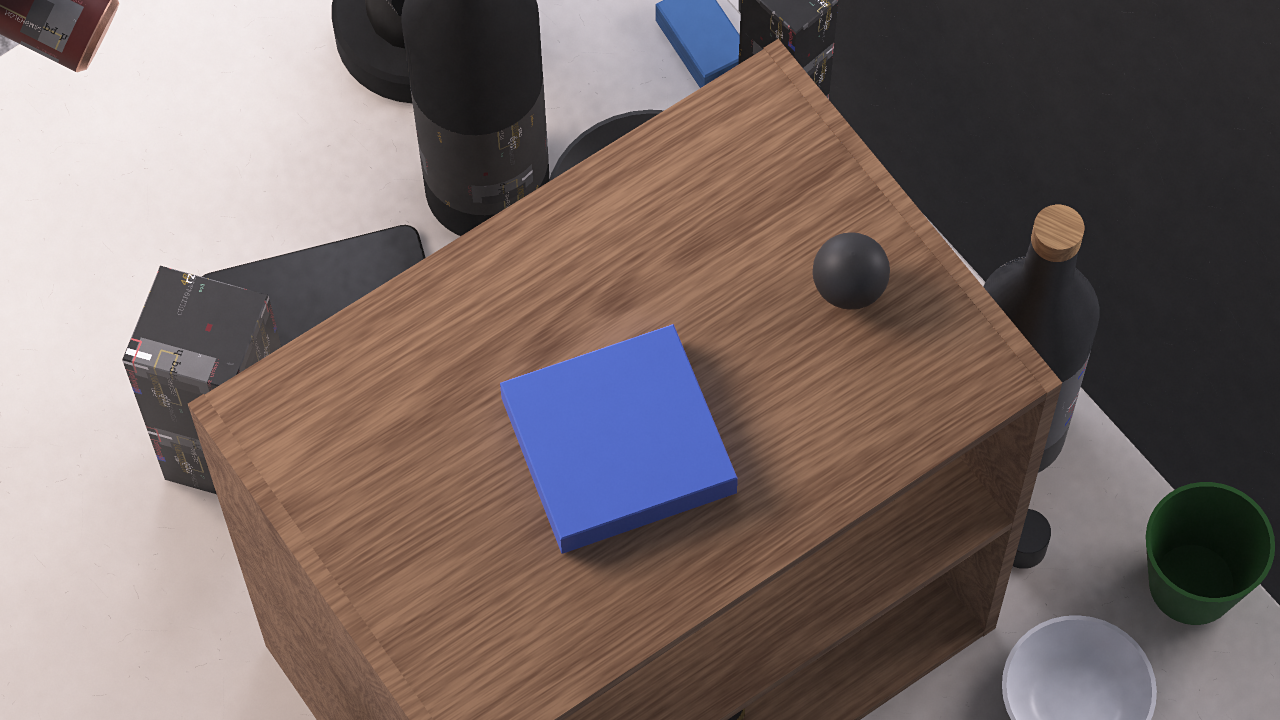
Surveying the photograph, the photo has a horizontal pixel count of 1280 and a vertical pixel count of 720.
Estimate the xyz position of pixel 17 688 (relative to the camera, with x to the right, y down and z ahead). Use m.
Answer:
(-0.409, 0.216, 2.169)

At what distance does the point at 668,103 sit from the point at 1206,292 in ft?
1.794

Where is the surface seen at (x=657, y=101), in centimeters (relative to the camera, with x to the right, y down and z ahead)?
(1.2, -18.4, 234.9)

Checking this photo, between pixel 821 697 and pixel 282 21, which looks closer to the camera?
pixel 821 697

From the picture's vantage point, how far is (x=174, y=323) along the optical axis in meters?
2.061

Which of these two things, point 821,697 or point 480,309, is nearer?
point 480,309

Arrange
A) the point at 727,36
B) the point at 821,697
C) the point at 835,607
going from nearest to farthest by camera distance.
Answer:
1. the point at 835,607
2. the point at 821,697
3. the point at 727,36

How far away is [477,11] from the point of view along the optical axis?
2064 millimetres

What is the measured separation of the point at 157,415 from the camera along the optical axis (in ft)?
6.962

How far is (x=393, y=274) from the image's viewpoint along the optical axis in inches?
89.92

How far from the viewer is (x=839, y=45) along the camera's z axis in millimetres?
3003

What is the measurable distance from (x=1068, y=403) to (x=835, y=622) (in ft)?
0.876

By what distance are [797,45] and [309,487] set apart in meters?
0.545

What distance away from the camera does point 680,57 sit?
236.0 cm

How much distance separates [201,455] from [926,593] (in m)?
0.486

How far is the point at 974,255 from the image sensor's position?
9.942 feet

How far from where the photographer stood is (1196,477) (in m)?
2.900

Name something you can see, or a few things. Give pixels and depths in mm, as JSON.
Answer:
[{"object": "block", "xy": [700, 36], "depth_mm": 2341}, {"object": "box", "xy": [618, 438], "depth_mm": 1785}]
